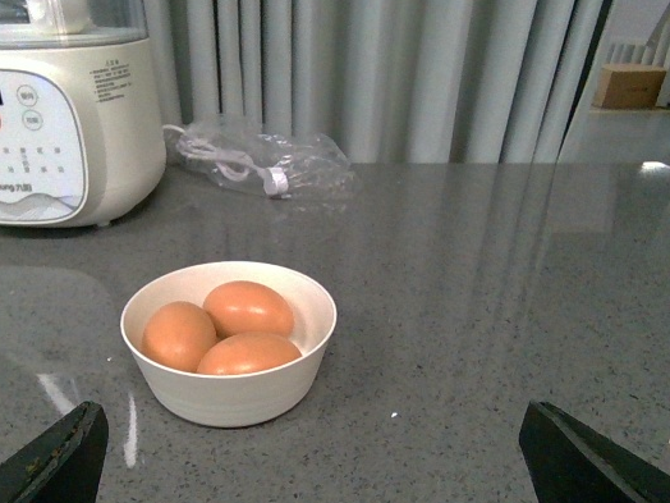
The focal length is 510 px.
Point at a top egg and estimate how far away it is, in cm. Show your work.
Position in the image: (241, 307)
Edges: (205, 309), (290, 307)
Size in the image = sqrt((290 - 205)^2 + (309 - 307)^2) = 85 px
True size ≈ 5.1 cm
Depth = focal length * true size / size in the image = 510 * 5.1 / 85 = 30.6 cm
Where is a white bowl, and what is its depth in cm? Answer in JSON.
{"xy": [234, 401], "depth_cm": 24.8}
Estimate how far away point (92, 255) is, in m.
0.458
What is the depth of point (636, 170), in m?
0.645
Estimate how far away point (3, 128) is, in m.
0.424
